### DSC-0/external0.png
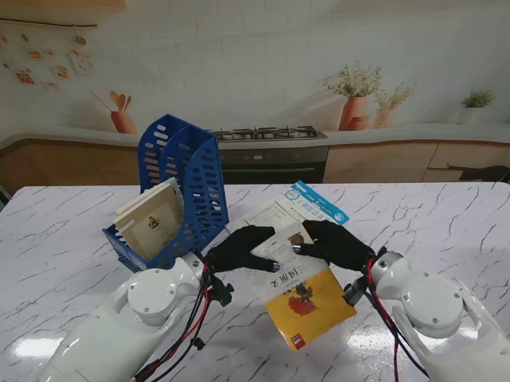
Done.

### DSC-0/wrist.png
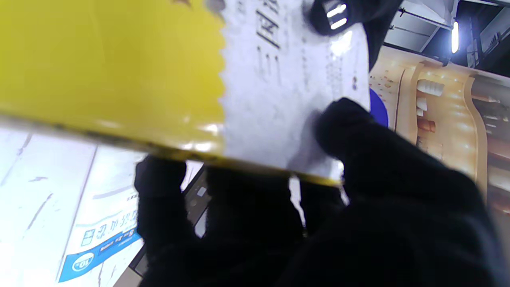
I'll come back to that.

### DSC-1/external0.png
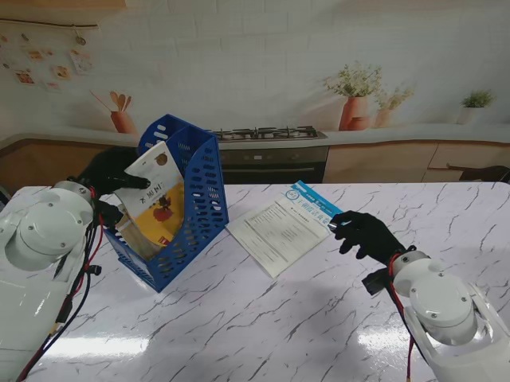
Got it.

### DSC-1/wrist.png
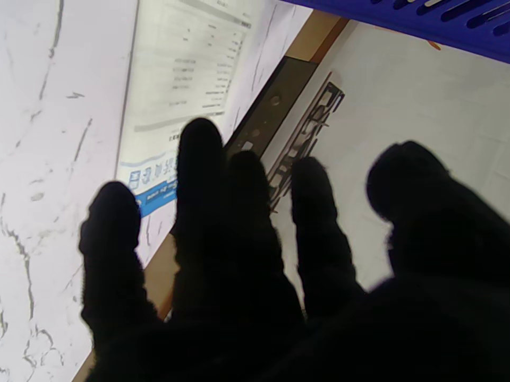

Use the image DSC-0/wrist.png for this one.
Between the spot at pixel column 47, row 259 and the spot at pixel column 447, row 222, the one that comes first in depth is the spot at pixel column 447, row 222.
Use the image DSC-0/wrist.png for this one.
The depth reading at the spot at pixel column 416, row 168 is 6.0 centimetres.
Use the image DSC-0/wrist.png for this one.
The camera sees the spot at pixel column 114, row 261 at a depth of 35.6 centimetres.
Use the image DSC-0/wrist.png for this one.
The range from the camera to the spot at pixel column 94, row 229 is 28.3 centimetres.
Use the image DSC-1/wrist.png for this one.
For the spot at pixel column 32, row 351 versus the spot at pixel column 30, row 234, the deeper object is the spot at pixel column 32, row 351.
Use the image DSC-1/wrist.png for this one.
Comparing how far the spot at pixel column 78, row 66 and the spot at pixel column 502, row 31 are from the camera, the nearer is the spot at pixel column 78, row 66.
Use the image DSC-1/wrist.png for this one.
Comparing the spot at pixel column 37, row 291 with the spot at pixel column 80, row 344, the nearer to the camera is the spot at pixel column 37, row 291.
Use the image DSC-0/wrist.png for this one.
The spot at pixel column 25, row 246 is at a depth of 20.3 centimetres.
